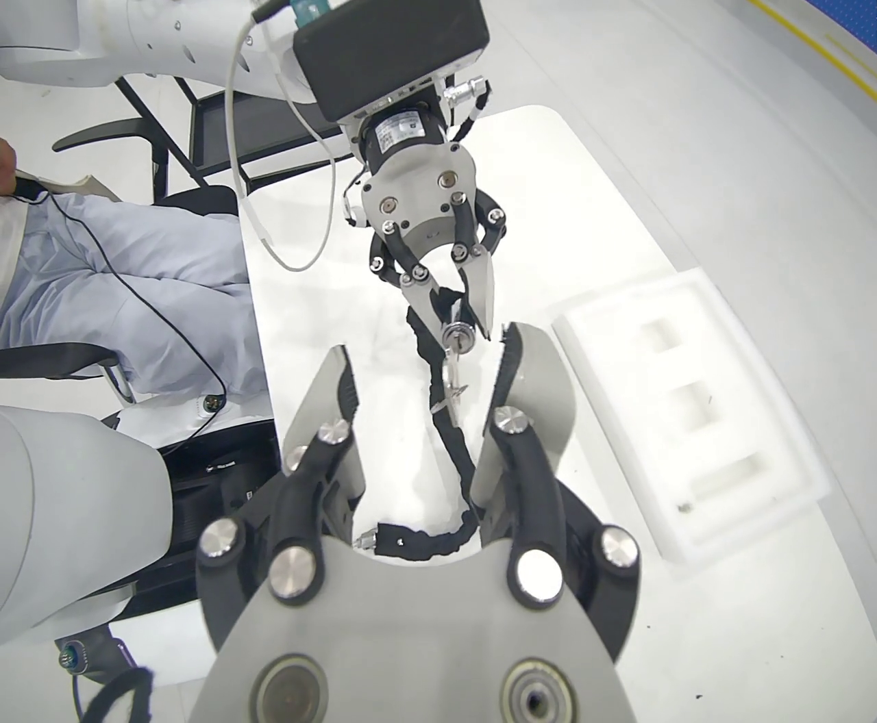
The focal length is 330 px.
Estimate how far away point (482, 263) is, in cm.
19.4
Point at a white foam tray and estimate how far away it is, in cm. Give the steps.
Position in the image: (714, 450)
Edge pixels: (635, 285), (755, 536)
Size in pixels = √((755 − 635)² + (536 − 285)²) = 278 px
Physical size ≈ 31.7 cm
Depth = focal length × physical size / size in pixels = 330 × 31.7 / 278 = 37.6 cm
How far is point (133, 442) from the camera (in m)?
0.376
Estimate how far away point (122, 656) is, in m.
0.521
